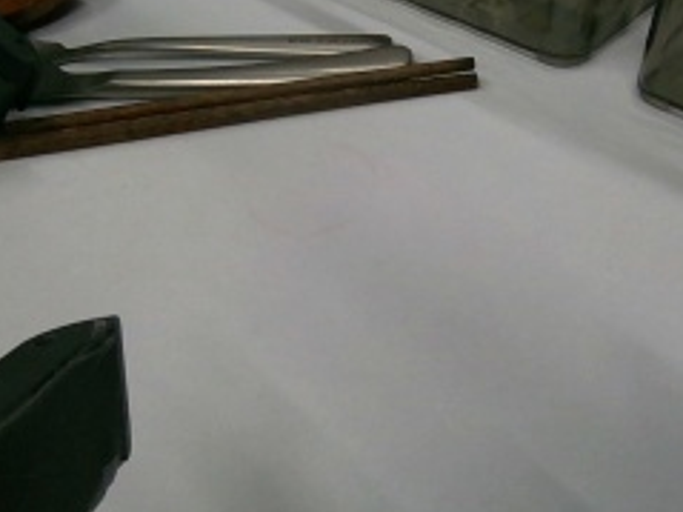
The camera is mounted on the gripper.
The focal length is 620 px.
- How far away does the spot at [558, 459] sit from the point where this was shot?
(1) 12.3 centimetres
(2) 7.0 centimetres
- 1
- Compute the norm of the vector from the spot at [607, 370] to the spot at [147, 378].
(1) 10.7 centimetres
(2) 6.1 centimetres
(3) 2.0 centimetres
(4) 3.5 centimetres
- 1
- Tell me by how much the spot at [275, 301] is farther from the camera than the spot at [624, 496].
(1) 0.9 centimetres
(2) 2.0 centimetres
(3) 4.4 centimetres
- 3
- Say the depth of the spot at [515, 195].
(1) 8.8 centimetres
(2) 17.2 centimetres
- 2
